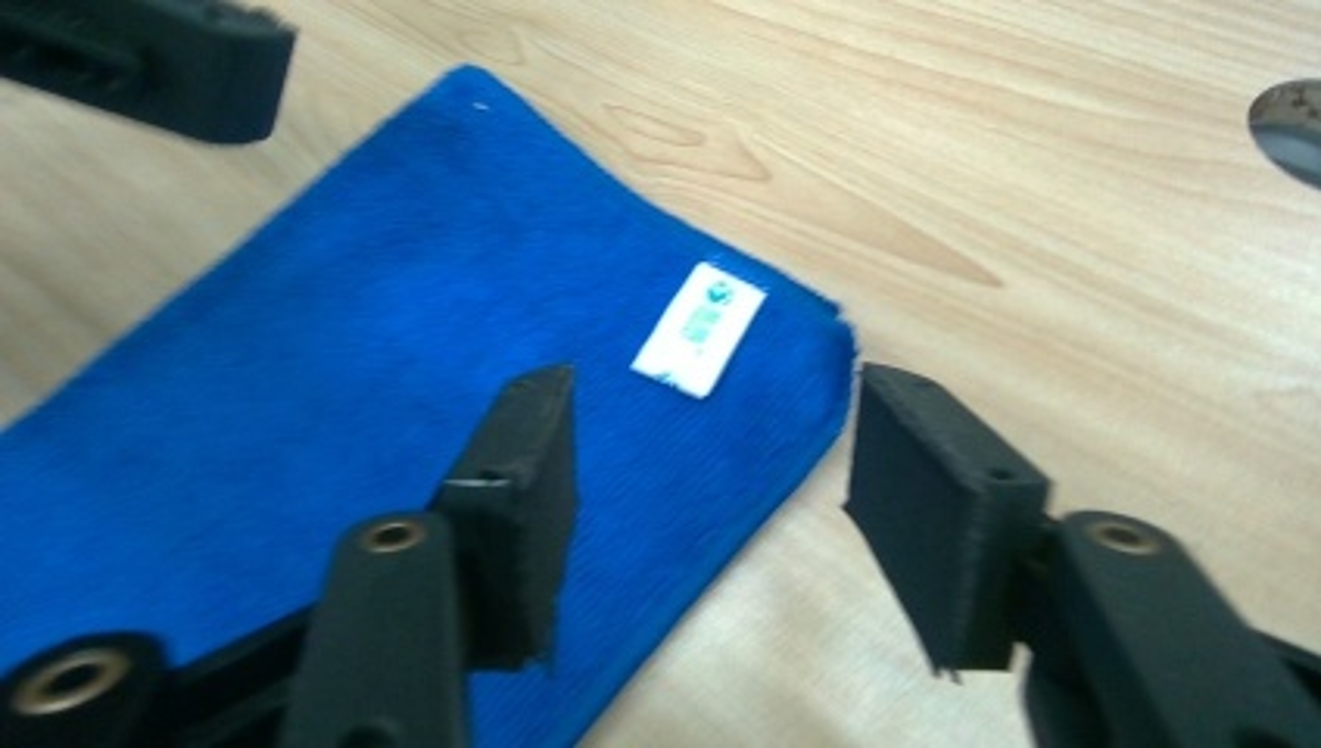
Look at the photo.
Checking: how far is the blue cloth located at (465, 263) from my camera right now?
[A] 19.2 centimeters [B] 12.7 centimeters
A
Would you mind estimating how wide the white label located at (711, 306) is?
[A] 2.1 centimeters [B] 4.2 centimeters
A
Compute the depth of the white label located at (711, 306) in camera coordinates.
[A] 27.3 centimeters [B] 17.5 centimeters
B
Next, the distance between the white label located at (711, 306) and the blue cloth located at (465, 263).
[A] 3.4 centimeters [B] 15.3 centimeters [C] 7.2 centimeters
C
